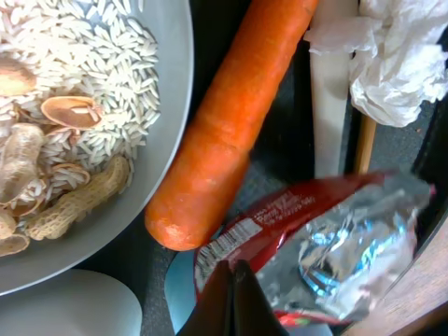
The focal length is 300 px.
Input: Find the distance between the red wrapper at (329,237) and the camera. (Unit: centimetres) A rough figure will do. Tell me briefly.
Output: Along the camera's viewing axis, the red wrapper at (329,237) is 11 cm out.
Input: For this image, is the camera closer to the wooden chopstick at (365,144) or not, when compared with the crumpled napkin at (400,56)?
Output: Nope
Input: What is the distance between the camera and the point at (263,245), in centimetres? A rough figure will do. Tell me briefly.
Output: The camera sees the point at (263,245) at a depth of 11 cm.
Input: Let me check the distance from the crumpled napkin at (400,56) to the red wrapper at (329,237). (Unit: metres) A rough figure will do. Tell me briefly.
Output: distance from the crumpled napkin at (400,56) to the red wrapper at (329,237) is roughly 0.08 m
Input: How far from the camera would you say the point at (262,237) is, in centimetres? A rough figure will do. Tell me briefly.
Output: From the viewpoint of this photo, the point at (262,237) is 11 cm away.
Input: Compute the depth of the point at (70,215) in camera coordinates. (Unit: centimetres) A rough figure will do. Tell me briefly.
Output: The camera is separated from the point at (70,215) by 13 cm.
